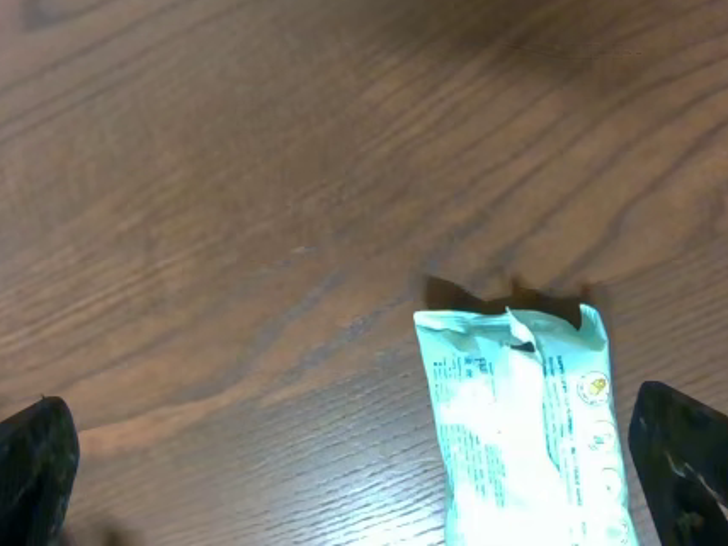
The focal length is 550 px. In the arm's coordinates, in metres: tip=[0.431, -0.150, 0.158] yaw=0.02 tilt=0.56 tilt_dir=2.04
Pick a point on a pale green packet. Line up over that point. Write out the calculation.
Pale green packet: at (517, 368)
Going straight down, the gripper lands at: (431, 344)
Gap right in the image ≈ 0.035 m
Gap up in the image ≈ -0.007 m
Image right, in the arm's axes = (cos(yaw), sin(yaw)) = (cos(0.02), sin(0.02)) = (1.000, 0.020)
Image up, in the arm's axes = (-sin(yaw), cos(yaw)) = (-0.020, 1.000)
Move = gap right * image right + gap up * image up = 0.035 * (1.000, 0.020) + (-0.007) * (-0.020, 1.000) = (0.035, -0.006) m
Goal = tip + move = (0.431, -0.150) + (0.035, -0.006) = (0.466, -0.156) m
Distance to move = sqrt(0.035^2 + (-0.006)^2) = 0.036 m
Lined up before moving (within 0.02 m)? 0.036 >= 0.02, so no
